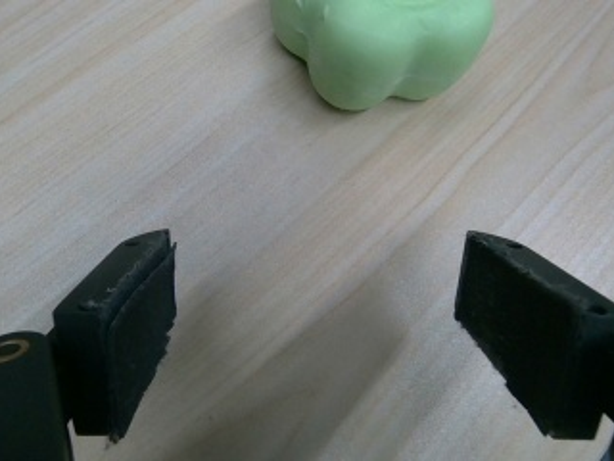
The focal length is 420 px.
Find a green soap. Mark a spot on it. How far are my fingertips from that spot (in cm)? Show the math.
Where the fingertips would meet: pixel (315, 258), depth ≈ 11.4 cm
Green soap: pixel (382, 48), depth ≈ 10.8 cm
Ahead = object depth − fingertip depth = 10.8 − 11.4 = -0.6 cm
Right of the fingertips ≈ 1.7 cm
Down from the fingertips ≈ -5.5 cm
Straight-line distance = √(ahead² + right² + down²) = √((-0.6)² + 1.7² + (-5.5)²) = 5.8 cm
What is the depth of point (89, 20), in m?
0.14
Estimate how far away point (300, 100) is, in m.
0.14
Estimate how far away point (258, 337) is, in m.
0.12
